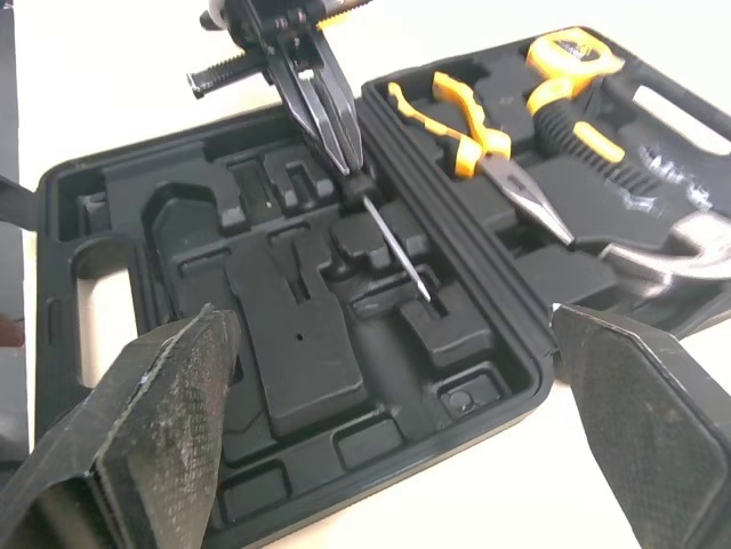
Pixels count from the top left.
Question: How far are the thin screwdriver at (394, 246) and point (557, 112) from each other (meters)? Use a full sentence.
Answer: The straight-line distance between the thin screwdriver at (394, 246) and point (557, 112) is 0.134 m.

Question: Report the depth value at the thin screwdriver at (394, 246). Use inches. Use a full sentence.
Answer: The z-distance from the camera to the thin screwdriver at (394, 246) is 8.5 in.

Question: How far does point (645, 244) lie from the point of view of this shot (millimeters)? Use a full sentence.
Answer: The camera sees point (645, 244) at a depth of 202 mm.

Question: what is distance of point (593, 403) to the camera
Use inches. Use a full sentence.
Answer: Seen from the camera, point (593, 403) lies at a depth of 3.3 in.

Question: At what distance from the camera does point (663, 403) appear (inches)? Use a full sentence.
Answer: In this image, the depth of point (663, 403) is roughly 2.5 in.

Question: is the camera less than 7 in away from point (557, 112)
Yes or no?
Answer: No

